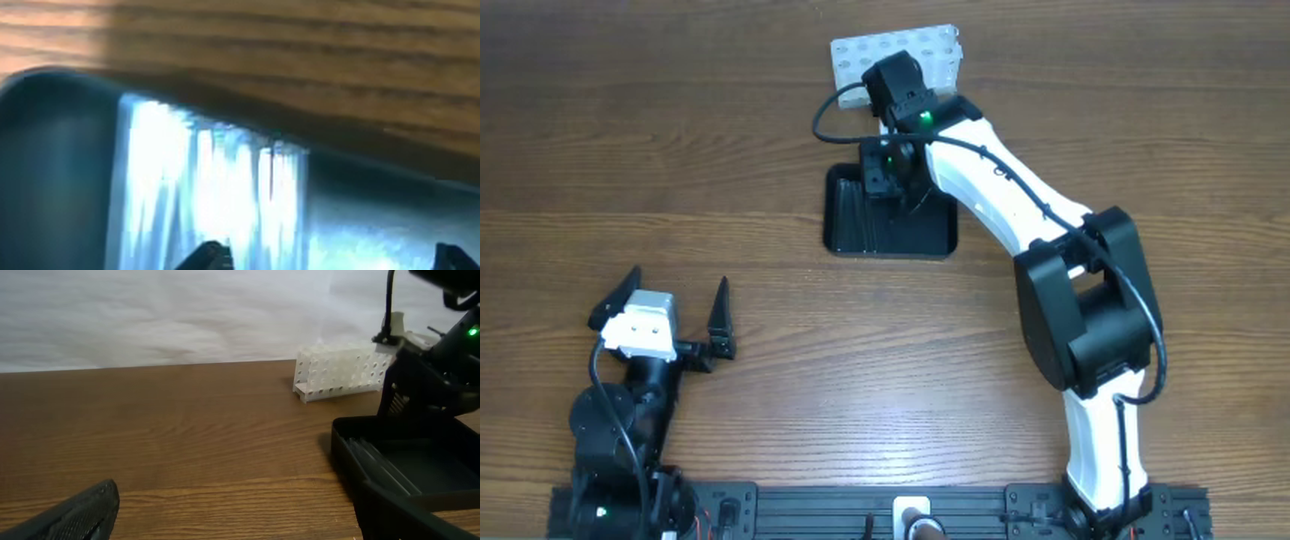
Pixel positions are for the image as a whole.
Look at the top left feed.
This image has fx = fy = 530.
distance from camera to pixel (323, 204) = 0.141 m
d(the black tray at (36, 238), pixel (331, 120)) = 0.081 m
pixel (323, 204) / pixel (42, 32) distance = 0.097 m
